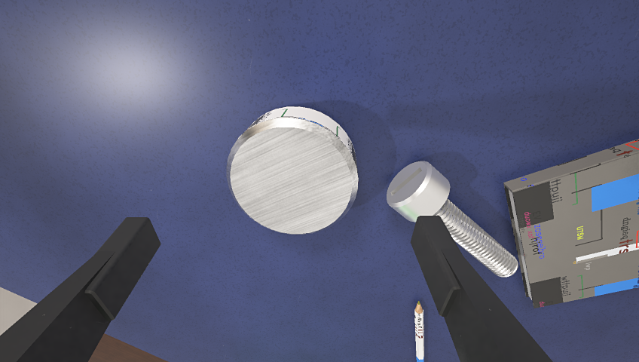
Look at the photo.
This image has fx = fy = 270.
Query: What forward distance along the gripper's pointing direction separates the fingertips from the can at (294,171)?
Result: Around 71 millimetres.
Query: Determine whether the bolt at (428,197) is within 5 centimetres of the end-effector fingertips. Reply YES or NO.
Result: NO.
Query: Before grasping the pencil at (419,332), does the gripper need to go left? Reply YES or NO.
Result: NO.
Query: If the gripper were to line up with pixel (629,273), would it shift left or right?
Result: Right.
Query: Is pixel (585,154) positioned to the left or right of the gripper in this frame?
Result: Right.
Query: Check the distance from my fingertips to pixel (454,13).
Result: Around 150 millimetres.
